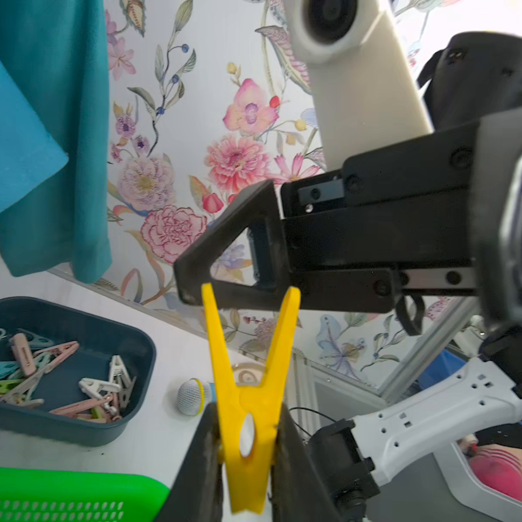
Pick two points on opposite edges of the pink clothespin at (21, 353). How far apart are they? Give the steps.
Physical span ≈ 5.9 cm
Endpoints: (15, 334), (30, 376)
Span in pixels = √((30 - 15)² + (376 - 334)²) = 45 px
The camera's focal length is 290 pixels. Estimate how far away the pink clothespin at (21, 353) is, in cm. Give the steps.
Distance = focal length · physical span / span in pixels = 290 · 5.9 / 45 = 38.0 cm
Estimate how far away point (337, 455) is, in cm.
37.3
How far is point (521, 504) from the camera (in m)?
0.543
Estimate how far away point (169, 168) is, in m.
0.577
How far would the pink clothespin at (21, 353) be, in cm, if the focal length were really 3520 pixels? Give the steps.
Distance = focal length · physical span / span in pixels = 3520 · 5.9 / 45 = 461.5 cm
